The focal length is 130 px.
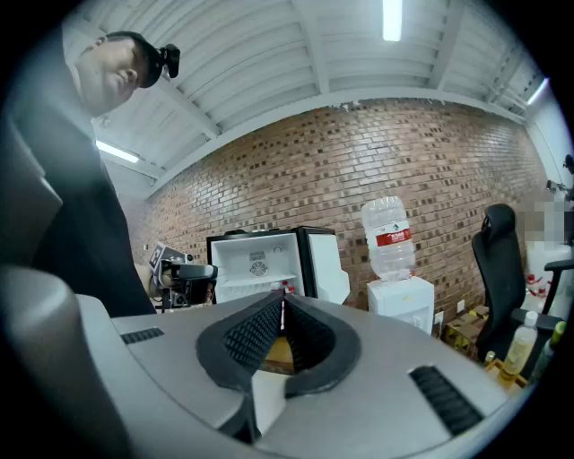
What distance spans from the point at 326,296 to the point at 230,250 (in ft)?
1.738

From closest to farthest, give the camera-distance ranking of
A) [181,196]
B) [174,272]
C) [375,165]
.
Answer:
[174,272] → [375,165] → [181,196]

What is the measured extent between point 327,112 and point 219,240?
59.62 inches

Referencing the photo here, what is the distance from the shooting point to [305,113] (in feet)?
3.872

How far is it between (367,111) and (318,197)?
3.493 feet

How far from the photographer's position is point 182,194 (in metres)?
1.611

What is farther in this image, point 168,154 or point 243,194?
point 168,154

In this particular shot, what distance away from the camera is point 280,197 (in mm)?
1128

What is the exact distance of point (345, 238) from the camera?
92.9 centimetres

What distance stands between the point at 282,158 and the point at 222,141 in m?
0.971

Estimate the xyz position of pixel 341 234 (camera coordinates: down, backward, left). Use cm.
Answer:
(6.7, -94.2, -40.6)

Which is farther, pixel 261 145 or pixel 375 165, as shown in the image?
pixel 261 145

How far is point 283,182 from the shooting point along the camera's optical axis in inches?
44.76

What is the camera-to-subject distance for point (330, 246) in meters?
0.761

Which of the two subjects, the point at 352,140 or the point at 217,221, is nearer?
the point at 352,140

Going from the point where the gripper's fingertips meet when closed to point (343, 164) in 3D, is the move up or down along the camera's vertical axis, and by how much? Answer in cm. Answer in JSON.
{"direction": "up", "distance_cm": 55.1}

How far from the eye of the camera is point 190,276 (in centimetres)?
23.1

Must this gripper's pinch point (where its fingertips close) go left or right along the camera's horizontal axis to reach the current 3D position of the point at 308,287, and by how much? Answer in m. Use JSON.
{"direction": "right", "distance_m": 0.110}

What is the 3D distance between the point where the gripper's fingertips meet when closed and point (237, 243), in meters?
0.556

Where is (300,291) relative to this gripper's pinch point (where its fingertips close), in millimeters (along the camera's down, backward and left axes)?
(254, -477, -78)

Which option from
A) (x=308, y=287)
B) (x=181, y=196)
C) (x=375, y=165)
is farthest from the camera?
(x=181, y=196)

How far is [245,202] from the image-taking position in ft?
4.045

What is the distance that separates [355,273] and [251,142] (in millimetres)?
1593

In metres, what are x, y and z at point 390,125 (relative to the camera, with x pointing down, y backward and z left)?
(-0.940, -0.897, -0.983)

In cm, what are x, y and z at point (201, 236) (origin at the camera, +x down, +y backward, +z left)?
(12.2, -136.8, 94.1)

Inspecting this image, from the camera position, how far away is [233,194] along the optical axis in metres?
1.289

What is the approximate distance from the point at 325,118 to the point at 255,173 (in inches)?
35.03
